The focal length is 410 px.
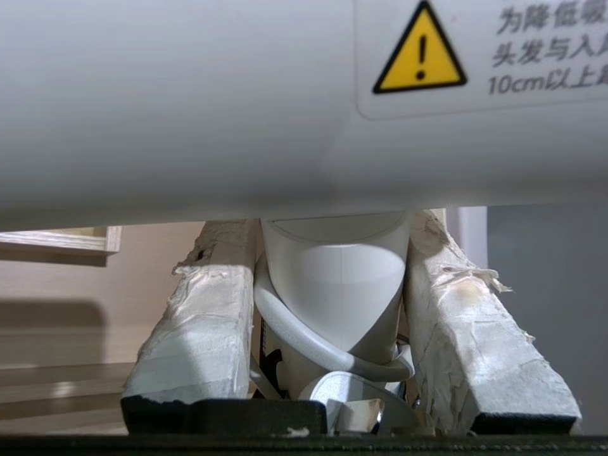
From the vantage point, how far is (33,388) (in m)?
0.52

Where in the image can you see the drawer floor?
[10, 278]

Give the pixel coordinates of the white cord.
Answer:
[314, 341]

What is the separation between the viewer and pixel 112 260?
2.026 ft

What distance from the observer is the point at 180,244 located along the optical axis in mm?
689

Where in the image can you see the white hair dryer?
(201, 107)

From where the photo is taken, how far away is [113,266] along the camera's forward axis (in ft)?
2.02

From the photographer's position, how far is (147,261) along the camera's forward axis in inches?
25.69

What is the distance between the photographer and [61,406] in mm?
525
